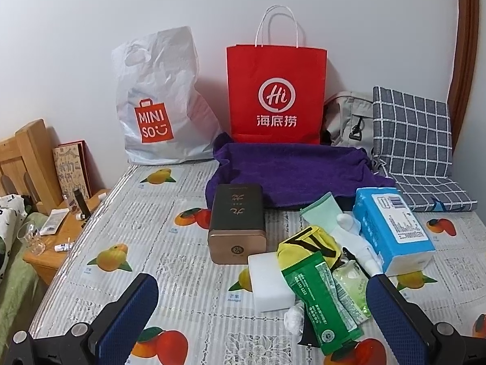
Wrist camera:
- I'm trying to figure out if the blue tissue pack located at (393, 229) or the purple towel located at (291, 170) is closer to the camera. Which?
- the blue tissue pack
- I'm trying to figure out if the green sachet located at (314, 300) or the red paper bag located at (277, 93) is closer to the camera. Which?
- the green sachet
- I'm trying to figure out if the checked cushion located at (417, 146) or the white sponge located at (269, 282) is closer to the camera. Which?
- the white sponge
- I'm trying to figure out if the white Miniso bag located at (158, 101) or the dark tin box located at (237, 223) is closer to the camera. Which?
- the dark tin box
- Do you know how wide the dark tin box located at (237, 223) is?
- 7.9 cm
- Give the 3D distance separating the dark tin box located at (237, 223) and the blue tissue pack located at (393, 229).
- 23.4 cm
